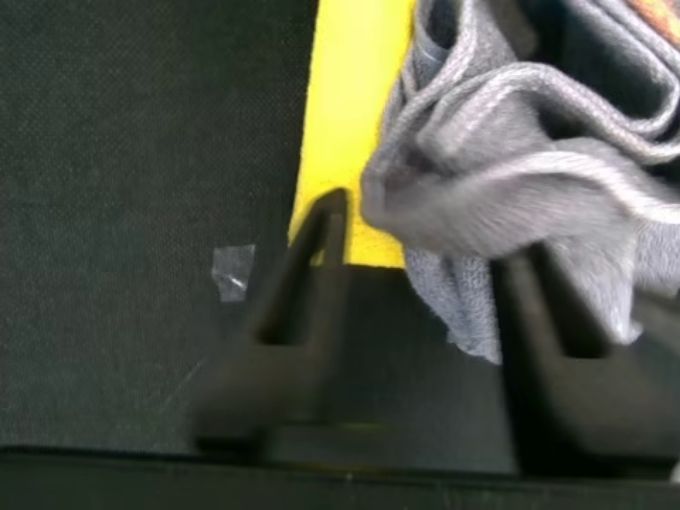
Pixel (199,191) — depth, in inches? 7.8 inches
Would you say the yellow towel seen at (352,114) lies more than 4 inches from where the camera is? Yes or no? yes
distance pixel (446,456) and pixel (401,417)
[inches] 1.9 inches
